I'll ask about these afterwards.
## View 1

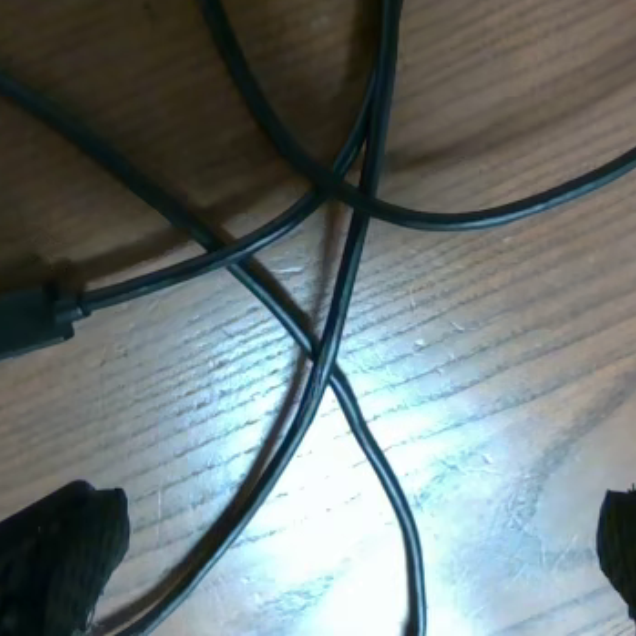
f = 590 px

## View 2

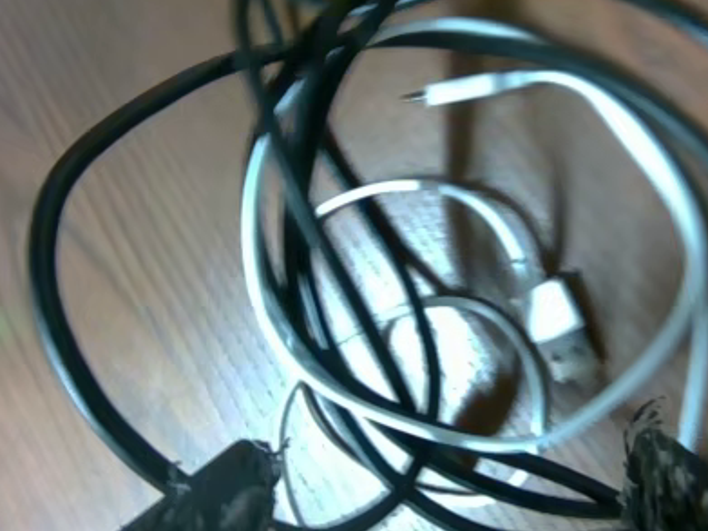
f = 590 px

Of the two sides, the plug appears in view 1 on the left.
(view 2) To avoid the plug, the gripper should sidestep left.
